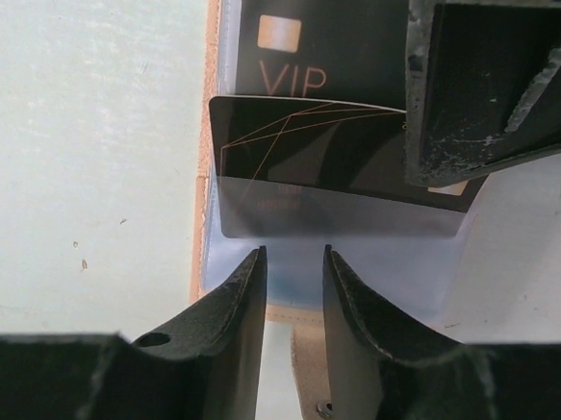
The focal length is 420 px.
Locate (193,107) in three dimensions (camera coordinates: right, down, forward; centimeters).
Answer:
(-2.8, -3.4, 13.7)

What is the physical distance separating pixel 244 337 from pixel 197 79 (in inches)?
3.33

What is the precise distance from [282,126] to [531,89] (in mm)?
69

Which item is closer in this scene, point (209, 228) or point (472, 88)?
point (472, 88)

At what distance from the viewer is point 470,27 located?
0.234 ft

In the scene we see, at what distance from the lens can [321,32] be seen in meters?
0.11

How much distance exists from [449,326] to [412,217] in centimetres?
6.4

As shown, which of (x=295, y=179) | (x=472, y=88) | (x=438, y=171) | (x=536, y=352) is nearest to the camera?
(x=536, y=352)

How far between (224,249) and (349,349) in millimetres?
86

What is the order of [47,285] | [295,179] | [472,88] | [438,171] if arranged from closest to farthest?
[472,88] < [438,171] < [295,179] < [47,285]

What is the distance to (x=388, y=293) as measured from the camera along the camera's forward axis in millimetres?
166

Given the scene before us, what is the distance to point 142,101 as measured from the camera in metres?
0.14

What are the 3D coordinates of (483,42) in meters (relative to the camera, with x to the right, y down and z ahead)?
(0.037, -0.031, 0.074)

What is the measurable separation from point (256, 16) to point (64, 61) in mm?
64

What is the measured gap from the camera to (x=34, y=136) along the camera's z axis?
0.14 m

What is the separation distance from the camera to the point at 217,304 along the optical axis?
0.307 feet

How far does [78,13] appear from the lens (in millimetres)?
125

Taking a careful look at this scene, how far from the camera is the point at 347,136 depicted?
0.13 m

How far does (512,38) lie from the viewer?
0.235 ft

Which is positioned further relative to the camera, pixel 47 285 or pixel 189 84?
pixel 47 285

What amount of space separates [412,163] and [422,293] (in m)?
0.07

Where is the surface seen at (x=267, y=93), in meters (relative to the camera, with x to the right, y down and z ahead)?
(-0.004, -0.034, 0.122)

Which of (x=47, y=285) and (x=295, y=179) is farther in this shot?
(x=47, y=285)
